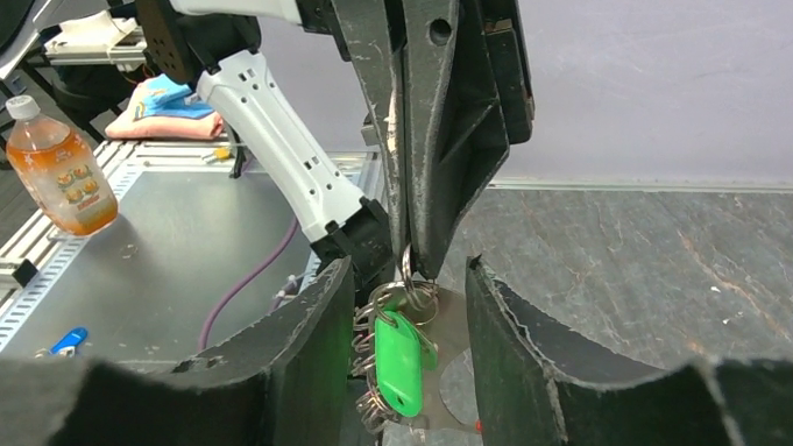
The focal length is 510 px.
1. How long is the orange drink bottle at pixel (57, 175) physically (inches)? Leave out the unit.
7.9
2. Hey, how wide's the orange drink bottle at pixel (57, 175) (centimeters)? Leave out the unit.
9.5
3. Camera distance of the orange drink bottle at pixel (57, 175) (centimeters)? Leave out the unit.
64.9
